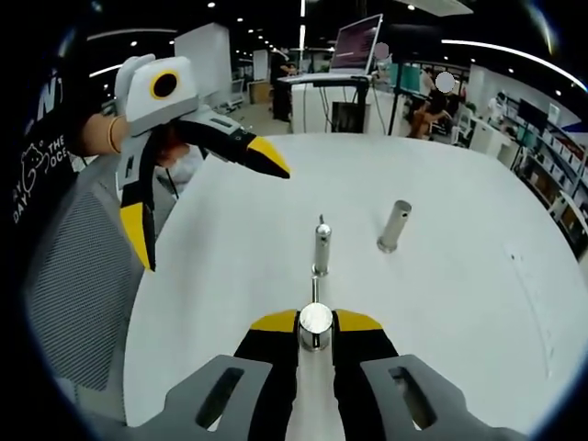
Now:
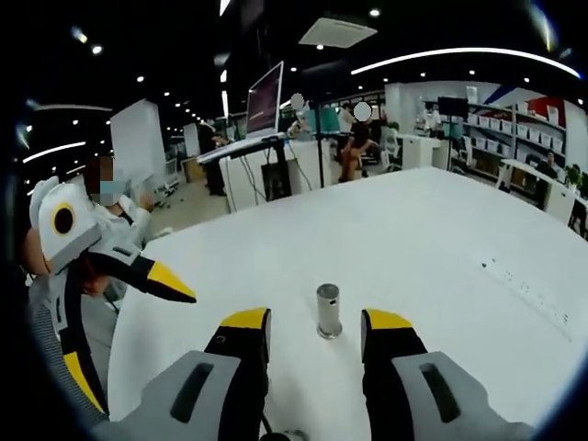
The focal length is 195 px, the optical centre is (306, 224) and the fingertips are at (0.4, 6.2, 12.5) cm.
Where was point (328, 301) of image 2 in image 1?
[401, 213]
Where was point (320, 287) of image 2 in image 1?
[396, 201]
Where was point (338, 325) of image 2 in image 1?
[395, 244]
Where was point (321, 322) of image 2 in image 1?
[384, 235]
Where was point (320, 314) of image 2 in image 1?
[386, 227]
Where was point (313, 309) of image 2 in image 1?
[377, 226]
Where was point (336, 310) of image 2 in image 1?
[404, 227]
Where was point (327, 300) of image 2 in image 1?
[401, 212]
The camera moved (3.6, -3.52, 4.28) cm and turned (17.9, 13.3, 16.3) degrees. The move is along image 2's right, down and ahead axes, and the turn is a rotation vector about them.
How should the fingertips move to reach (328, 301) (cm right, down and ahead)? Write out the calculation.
In image 1: (401, 213)
Lens distortion: too large to triangulate
Depth ≈ 14.8 cm
Right of the camera ≈ 1.7 cm
Down from the camera ≈ 6.2 cm
Offset = (right, down, depth) - fingertips = (1.7, 6.2, 14.8) - (0.4, 6.2, 12.5) = (1.3, 0.0, 2.3) cm
Would the fingertips close on that exact spot? no
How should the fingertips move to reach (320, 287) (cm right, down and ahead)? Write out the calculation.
In image 1: (396, 201)
Lens distortion: too large to triangulate
Depth ≈ 15.9 cm
Right of the camera ≈ 1.2 cm
Down from the camera ≈ 5.3 cm
Offset = (right, down, depth) - fingertips = (1.2, 5.3, 15.9) - (0.4, 6.2, 12.5) = (0.8, -0.9, 3.4) cm
Would the fingertips close on that exact spot? no
